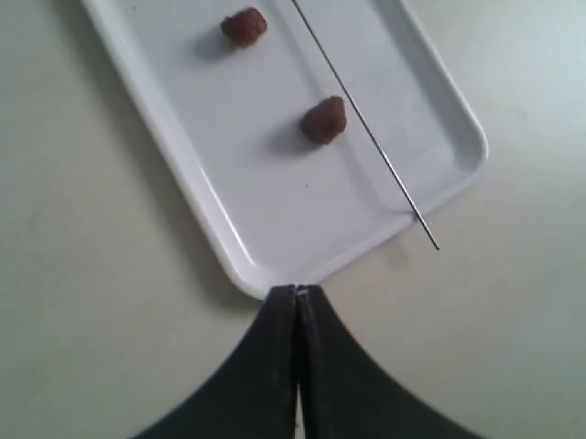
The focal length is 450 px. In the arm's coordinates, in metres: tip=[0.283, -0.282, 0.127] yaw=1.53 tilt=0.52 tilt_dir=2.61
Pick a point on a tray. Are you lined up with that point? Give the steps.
Tray: at (287, 209)
Going straight down, the gripper lands at: (229, 279)
Offset right in the image ≈ 0.034 m
Offset up in the image ≈ 0.039 m
Image right, in the arm's axes = (cos(yaw), sin(yaw)) = (cos(1.53), sin(1.53)) = (0.041, 0.999)
Image up, in the arm's axes = (-sin(yaw), cos(yaw)) = (-0.999, 0.041)
Move = offset right * image right + offset up * image up = 0.034 * (0.041, 0.999) + 0.039 * (-0.999, 0.041) = (-0.038, 0.036) m
Target = tip + move = (0.283, -0.282) + (-0.038, 0.036) = (0.245, -0.246) m
Distance to move = sqrt((-0.038)^2 + 0.036^2) = 0.052 m
Lined up (within 0.02 m)? 0.052 >= 0.02, so no
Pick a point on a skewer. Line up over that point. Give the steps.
Skewer: at (306, 22)
Going straight down, the gripper lands at: (229, 279)
Offset right in the image ≈ 0.048 m
Offset up in the image ≈ 0.161 m
Image right, in the arm's axes = (cos(yaw), sin(yaw)) = (cos(1.53), sin(1.53)) = (0.041, 0.999)
Image up, in the arm's axes = (-sin(yaw), cos(yaw)) = (-0.999, 0.041)
Move = offset right * image right + offset up * image up = 0.048 * (0.041, 0.999) + 0.161 * (-0.999, 0.041) = (-0.159, 0.055) m
Target = tip + move = (0.283, -0.282) + (-0.159, 0.055) = (0.124, -0.227) m
Distance to move = sqrt((-0.159)^2 + 0.055^2) = 0.168 m
Lined up to begin with (within 0.02 m)? 0.168 >= 0.02, so no
